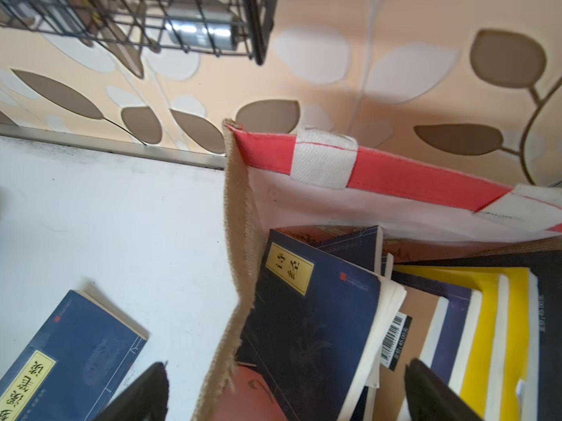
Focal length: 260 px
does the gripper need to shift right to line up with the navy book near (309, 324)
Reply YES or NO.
YES
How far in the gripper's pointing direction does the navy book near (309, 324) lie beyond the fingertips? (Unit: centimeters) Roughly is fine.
12 cm
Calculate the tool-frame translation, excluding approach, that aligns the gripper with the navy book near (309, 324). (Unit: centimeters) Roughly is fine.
right by 3 cm, down by 10 cm
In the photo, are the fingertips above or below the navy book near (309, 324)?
below
